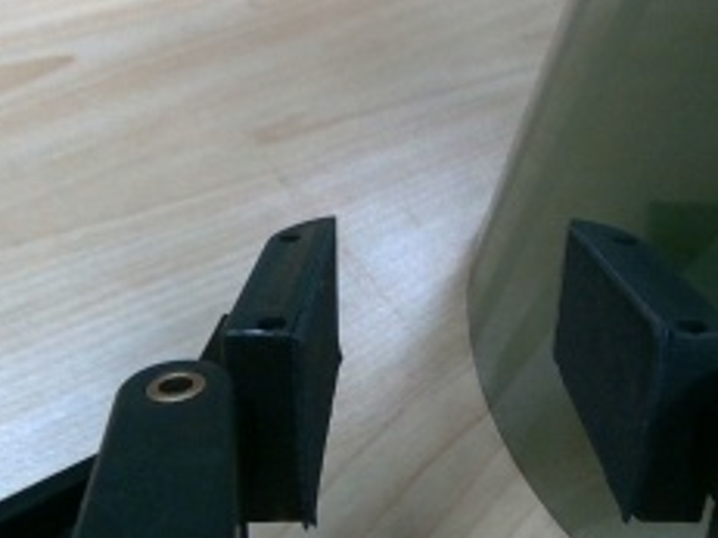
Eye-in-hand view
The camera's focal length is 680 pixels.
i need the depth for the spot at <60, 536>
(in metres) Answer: ~0.068m
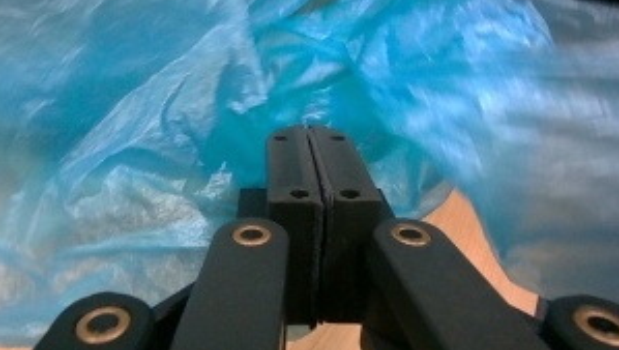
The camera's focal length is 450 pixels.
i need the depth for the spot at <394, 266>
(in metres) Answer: ~0.069m
